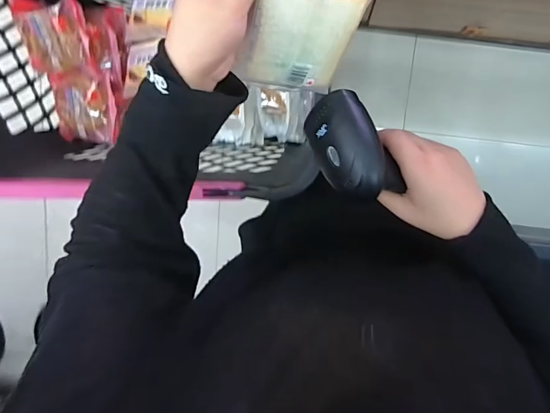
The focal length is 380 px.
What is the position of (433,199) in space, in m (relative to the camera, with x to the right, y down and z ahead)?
(0.133, -0.006, 0.296)

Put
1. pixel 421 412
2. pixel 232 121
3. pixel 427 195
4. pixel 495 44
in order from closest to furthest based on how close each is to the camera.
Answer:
pixel 421 412 < pixel 427 195 < pixel 232 121 < pixel 495 44

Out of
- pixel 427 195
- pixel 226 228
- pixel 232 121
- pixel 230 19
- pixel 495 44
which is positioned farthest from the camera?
pixel 495 44

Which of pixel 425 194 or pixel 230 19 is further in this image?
pixel 425 194

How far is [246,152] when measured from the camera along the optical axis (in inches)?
28.39

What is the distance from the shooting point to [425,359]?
22.8 cm

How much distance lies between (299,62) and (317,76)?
0.03 m

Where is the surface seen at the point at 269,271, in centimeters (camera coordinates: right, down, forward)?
(-0.1, 5.5, 33.6)

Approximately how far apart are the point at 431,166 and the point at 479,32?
91.0cm

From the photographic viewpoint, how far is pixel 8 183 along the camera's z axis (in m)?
0.64

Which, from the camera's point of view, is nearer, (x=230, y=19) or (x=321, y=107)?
(x=230, y=19)

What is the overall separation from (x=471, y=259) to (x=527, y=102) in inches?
51.79

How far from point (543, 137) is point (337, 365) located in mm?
1477

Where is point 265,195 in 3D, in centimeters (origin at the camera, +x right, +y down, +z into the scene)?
(-0.9, -1.7, 51.9)

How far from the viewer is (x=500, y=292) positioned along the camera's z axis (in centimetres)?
29.1

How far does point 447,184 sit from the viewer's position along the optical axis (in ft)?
0.95

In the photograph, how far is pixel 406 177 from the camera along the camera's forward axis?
0.987ft

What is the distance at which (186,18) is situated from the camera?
0.26 m

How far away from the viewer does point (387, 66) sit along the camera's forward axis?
1.22 metres

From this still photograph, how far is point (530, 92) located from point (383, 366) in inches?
55.28

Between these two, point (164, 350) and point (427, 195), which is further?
point (427, 195)

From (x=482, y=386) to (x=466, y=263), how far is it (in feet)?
0.35

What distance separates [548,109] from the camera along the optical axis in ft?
4.04
